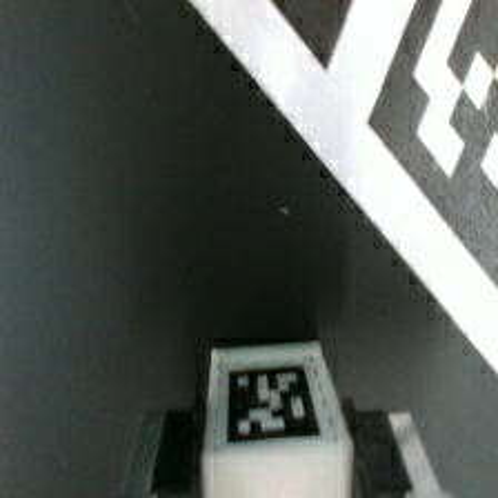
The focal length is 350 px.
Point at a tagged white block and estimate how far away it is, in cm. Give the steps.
Position in the image: (276, 425)
Endpoints: (207, 420), (343, 420)
Span in the image = 343 - 207 = 136 px
Physical span ≈ 2.8 cm
Distance from the camera = focal length · physical span / span in the image = 350 · 2.8 / 136 = 7.2 cm
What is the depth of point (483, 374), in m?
0.103
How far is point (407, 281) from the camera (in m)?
0.098
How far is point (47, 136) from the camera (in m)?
0.090
